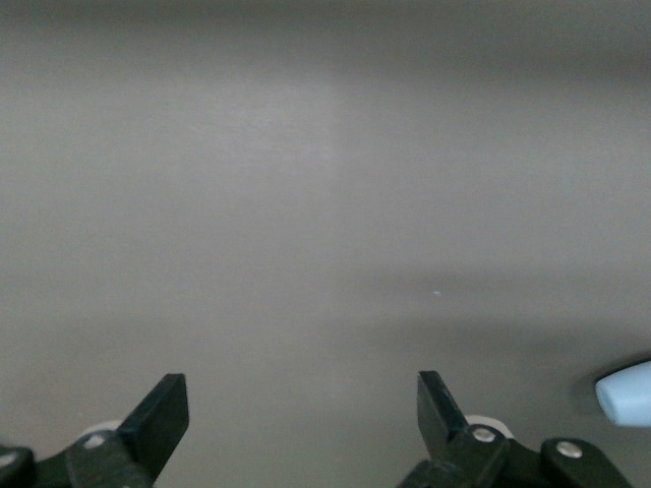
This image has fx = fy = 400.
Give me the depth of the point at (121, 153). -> The depth is 52 cm.
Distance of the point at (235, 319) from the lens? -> About 54 cm from the camera.
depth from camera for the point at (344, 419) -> Around 56 cm.
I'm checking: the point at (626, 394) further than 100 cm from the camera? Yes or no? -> No
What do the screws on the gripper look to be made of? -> Shiny metal
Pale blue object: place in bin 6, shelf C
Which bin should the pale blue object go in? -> Bin 6
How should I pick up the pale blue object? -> Move the gripper to the right until the whole object is in view, then close the fingers gently around it.
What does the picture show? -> Two black gripper fingers reach over a mostly empty grey surface, with a pale blue object partly visible at the right edge.
